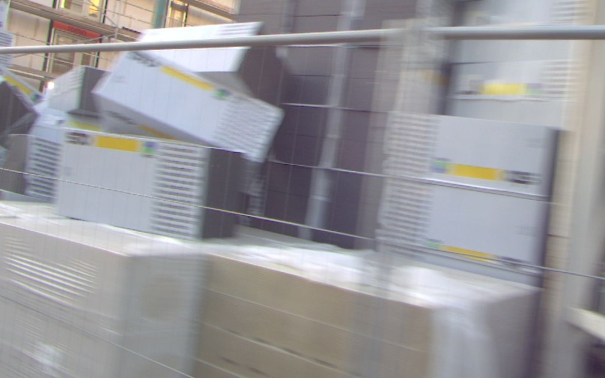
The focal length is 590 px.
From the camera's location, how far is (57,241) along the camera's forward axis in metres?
3.02

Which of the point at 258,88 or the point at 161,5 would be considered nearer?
the point at 258,88

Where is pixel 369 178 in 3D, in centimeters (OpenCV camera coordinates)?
(44, -6, 389)

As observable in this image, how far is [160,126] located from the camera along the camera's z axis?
12.7 feet

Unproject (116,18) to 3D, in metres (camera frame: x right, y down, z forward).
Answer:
(-6.52, -5.90, 23.12)

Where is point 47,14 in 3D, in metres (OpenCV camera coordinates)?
(-8.01, -5.38, 21.06)

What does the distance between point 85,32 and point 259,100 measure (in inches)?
807

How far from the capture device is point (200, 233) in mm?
3401

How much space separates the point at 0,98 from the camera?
5.55 metres

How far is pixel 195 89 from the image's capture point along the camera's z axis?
390cm

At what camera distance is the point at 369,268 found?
10.5ft

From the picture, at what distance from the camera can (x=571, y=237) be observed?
9.29ft

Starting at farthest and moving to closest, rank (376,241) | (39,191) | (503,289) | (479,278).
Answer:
1. (39,191)
2. (376,241)
3. (479,278)
4. (503,289)

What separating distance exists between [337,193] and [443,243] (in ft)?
2.96

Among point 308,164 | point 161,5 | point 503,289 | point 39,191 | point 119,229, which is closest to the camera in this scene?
point 503,289

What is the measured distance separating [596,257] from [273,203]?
2321 mm

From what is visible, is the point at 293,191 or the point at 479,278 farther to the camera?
the point at 293,191

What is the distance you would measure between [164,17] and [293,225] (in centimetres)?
270

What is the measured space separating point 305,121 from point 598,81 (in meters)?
2.01

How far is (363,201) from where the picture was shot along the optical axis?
3916 millimetres

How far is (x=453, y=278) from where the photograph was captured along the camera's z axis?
10.7 feet

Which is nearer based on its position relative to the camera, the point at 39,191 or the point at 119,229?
the point at 119,229

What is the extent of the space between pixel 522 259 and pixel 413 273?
0.63 meters
